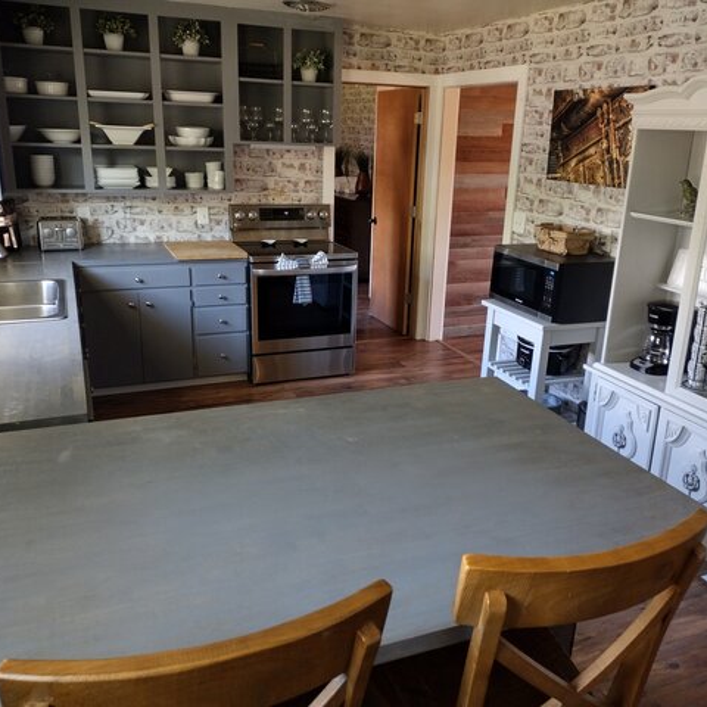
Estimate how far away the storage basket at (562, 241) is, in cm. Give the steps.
Endpoints: (535, 233), (594, 241)
Actual size: about 33.1 cm
Apparent size = sqrt((594 - 535)^2 + (241 - 233)^2) = 60 px
Focal length: about 740 px
Distance from the camera = focal length * actual size / apparent size = 740 * 33.1 / 60 = 408.2 cm
